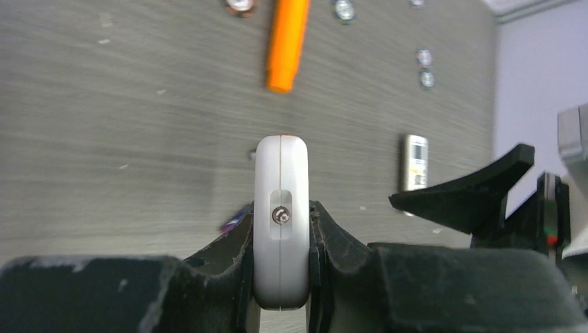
Prompt: Could you check if point x=425, y=76 is closer to the camera than 110cm?
Response: Yes.

Prompt: depth of point x=286, y=187
[centimeters] Number only.
Response: 9

Prompt: Q: distance between point x=227, y=156 and point x=425, y=76 (centimeters)? Number only.
Response: 43

Prompt: Need the farther of point x=529, y=167 and point x=275, y=196 from the camera.
Response: point x=529, y=167

Prompt: Which one is more distant from the lens: point x=141, y=43 or point x=227, y=156?
Response: point x=227, y=156

Prompt: Estimate how far point x=275, y=196 lies from point x=141, y=43 in the physical scene. [centimeters] Number only.
Response: 24

